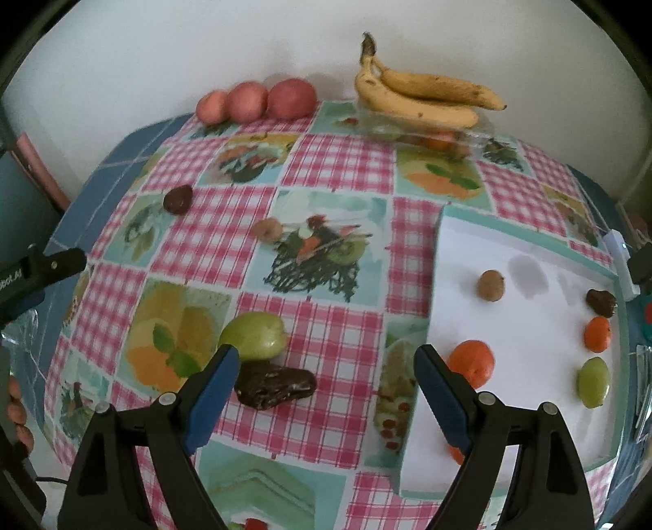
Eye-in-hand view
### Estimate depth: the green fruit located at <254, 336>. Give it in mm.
approximately 156 mm

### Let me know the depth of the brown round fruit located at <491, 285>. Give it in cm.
approximately 16.8 cm

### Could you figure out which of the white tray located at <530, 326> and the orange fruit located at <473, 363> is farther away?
the white tray

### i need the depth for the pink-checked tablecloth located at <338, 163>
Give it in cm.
approximately 26.6 cm

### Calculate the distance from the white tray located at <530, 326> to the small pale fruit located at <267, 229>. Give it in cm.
approximately 25.8 cm

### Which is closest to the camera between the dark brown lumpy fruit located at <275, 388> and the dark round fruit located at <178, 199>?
the dark brown lumpy fruit

